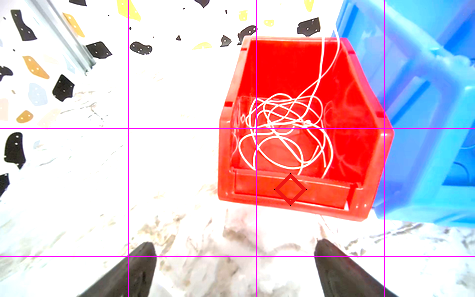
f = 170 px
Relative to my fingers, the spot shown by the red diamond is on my right.
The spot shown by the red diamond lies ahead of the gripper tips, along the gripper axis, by 4.0 cm.
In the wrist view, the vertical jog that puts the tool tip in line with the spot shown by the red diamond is 0.7 cm up.
